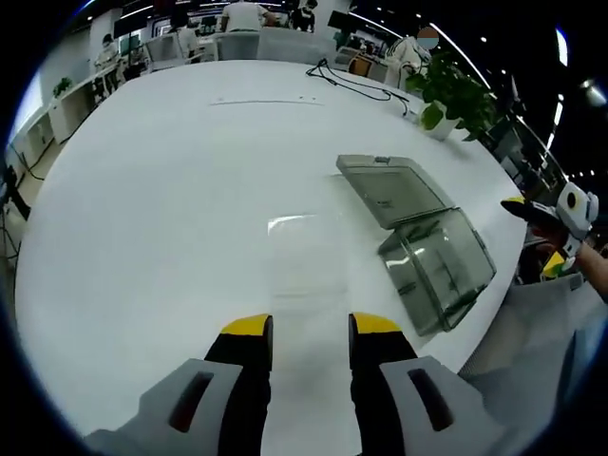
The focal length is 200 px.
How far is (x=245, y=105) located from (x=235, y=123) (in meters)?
0.09

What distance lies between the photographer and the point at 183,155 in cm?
22.5

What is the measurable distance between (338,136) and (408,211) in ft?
0.66

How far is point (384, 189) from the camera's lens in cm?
23.4

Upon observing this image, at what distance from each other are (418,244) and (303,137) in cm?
23.9

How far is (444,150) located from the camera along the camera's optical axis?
1.663 feet

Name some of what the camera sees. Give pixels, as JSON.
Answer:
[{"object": "clear sheet", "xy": [304, 249]}]

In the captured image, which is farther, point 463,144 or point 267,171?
point 463,144

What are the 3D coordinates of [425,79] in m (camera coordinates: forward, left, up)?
(0.435, -0.377, 0.480)

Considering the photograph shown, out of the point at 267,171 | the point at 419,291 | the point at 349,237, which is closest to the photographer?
the point at 419,291

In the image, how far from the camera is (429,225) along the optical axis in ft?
0.76

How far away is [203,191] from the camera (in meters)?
0.20

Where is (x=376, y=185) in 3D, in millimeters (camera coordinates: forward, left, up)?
(235, -84, 51)

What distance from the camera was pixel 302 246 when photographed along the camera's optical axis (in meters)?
0.19

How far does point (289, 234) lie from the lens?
196mm

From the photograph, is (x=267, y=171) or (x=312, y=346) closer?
(x=312, y=346)

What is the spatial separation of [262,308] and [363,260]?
0.361 ft

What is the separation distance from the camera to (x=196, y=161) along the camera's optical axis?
22.4 centimetres
